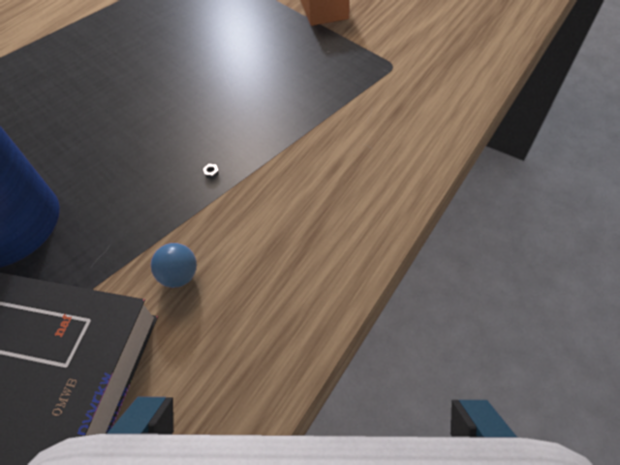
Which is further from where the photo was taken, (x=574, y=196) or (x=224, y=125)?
(x=574, y=196)

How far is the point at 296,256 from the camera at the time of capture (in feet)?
0.977

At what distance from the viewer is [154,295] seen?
286mm

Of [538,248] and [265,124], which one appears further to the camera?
[538,248]

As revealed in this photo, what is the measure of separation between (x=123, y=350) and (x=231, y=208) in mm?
118

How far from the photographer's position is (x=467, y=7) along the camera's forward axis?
1.469 feet

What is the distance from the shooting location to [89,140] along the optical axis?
1.198ft

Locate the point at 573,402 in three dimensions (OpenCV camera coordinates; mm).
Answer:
(554, 357, 966)

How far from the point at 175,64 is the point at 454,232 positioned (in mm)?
957

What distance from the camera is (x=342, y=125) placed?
0.363 m

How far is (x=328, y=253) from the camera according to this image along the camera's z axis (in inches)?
11.73

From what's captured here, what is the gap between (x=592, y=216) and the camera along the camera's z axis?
122.5cm

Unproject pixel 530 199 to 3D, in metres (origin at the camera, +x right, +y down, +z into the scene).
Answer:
(0.606, -0.092, 1.266)

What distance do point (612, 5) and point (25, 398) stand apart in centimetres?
222.5

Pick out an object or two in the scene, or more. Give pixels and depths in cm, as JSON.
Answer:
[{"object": "ball", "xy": [173, 264], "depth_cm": 26.9}, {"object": "nut", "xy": [208, 170], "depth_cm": 34.0}]

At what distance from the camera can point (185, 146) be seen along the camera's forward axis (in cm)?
35.7

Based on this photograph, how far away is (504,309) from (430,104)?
2.793 ft

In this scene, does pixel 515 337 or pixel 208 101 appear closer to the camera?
pixel 208 101
